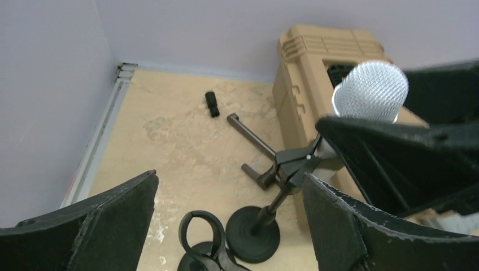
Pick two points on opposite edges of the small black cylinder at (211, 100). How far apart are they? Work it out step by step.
Real span ~ 7.4 cm
Opposite edges: (209, 91), (215, 117)
Span in pixels = sqrt((215 - 209)**2 + (117 - 91)**2) = 27 px
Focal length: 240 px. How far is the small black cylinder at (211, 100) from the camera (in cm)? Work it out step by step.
Distance from the camera = focal length * real span / span in pixels = 240 * 7.4 / 27 = 65.8 cm
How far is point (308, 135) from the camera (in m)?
0.409
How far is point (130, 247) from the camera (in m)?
0.107
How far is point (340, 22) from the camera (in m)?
0.610
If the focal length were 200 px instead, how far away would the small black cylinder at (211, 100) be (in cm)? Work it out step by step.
Distance from the camera = focal length * real span / span in pixels = 200 * 7.4 / 27 = 54.8 cm
